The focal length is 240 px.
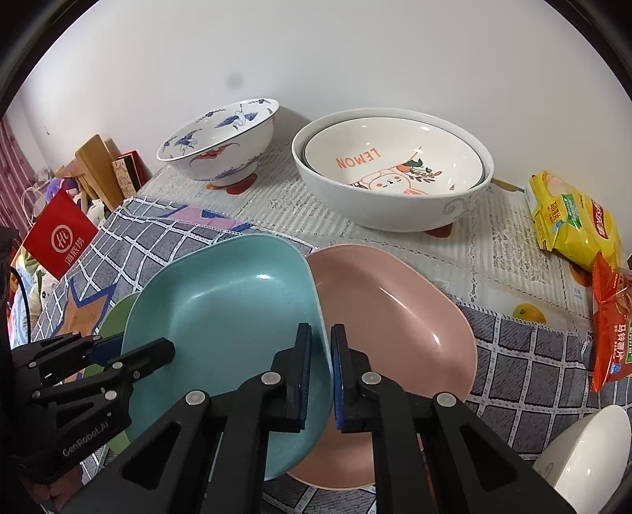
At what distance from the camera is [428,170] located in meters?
0.248

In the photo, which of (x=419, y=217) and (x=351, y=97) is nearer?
(x=419, y=217)

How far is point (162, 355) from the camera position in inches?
5.15

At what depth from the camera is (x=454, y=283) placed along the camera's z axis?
17.0cm

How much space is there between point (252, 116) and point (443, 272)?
34.8 cm

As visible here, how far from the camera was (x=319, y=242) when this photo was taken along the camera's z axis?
21.0 centimetres

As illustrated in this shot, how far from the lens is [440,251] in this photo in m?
0.201

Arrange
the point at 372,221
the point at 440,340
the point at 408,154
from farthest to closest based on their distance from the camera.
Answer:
the point at 408,154 > the point at 372,221 > the point at 440,340

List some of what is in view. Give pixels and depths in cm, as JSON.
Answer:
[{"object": "blue squarish plate", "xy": [225, 308], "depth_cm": 15.3}, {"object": "crane-painted bowl", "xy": [221, 146], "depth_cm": 22.1}, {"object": "pink plate", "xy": [395, 316], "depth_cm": 15.9}, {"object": "green plate", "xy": [119, 312], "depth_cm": 16.5}]

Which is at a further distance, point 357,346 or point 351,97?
point 351,97

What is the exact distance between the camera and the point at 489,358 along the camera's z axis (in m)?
0.135

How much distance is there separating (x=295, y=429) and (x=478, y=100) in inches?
13.79

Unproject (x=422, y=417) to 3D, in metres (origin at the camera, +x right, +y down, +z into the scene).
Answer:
(0.032, 0.047, 0.062)

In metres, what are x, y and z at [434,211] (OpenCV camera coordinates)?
(0.079, -0.041, 0.154)

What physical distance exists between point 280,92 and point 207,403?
38.7 centimetres

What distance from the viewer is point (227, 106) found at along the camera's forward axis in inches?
12.28

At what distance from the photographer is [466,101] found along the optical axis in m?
0.205

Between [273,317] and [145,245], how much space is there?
0.205 meters
